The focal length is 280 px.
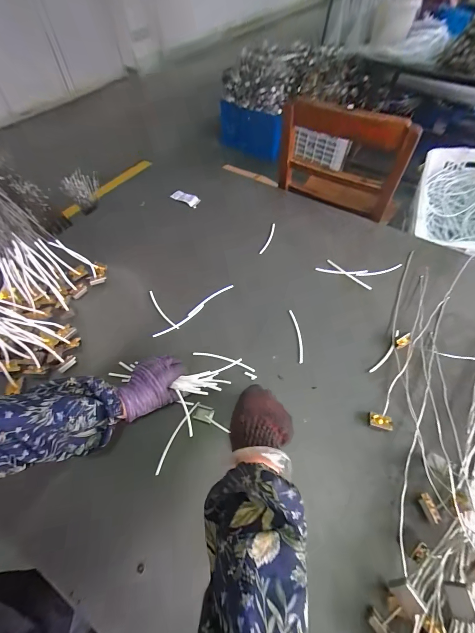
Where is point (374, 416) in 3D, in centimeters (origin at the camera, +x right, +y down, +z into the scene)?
(24.1, 17.7, 49.5)

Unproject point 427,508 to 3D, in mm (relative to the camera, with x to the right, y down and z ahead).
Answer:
(280, 283, 414)

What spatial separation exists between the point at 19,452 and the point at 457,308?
84.0 centimetres

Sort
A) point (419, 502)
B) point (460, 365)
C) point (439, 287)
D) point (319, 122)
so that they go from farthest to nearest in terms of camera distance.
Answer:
point (319, 122) → point (439, 287) → point (460, 365) → point (419, 502)

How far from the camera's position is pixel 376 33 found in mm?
1598

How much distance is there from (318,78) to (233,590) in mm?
2730

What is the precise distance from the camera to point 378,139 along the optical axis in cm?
71.0

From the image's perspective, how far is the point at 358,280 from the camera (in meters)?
0.689

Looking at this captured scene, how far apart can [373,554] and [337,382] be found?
0.842 feet

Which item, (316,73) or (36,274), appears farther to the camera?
(316,73)

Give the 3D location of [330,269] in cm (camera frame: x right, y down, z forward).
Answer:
(23.5, -11.8, 70.8)

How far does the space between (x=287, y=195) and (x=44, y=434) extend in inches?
35.30

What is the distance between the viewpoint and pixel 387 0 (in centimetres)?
143.2

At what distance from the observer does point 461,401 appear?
512 mm

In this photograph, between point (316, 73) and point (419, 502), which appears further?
point (316, 73)

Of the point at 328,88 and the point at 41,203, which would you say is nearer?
the point at 41,203

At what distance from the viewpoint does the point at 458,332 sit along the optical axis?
24.11 inches

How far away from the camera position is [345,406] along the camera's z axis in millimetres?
514

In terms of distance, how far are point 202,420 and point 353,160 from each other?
2.438 meters

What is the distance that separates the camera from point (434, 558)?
14.72 inches

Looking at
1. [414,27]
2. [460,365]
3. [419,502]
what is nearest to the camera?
[419,502]

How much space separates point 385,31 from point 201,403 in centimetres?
226.8

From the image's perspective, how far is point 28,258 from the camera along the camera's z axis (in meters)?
0.561
